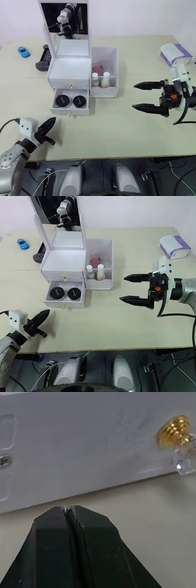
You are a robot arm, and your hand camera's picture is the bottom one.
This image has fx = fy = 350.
**Question:** what depth is the open drawer at pixel (130, 446) at
Roughly is fine.
**Answer:** Around 137 millimeters.

**Question:** Compute the depth of point (96, 497) in camera coordinates. Roughly is fine.
**Answer:** Around 157 millimeters.

**Question:** depth of point (1, 465)
Roughly is fine.
**Answer:** Around 110 millimeters.

**Question:** At what distance from the camera does point (86, 551) appear? Roughly is fine.
**Answer:** Around 71 millimeters.

**Question:** which of point (165, 527) and point (94, 517) does the camera see from farther away
**Answer:** Point (165, 527).

